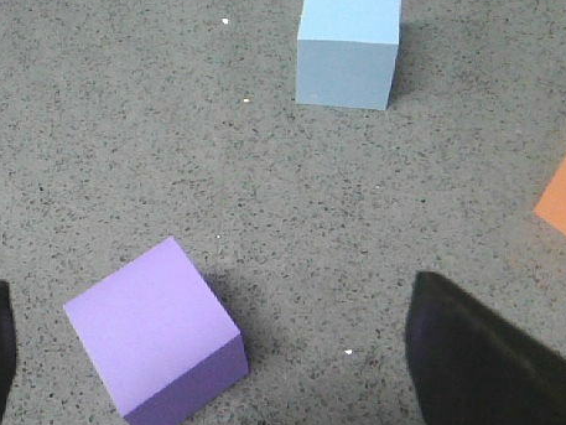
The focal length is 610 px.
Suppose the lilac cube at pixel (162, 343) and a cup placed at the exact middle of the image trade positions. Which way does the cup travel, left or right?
left

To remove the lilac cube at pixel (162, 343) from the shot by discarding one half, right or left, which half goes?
left

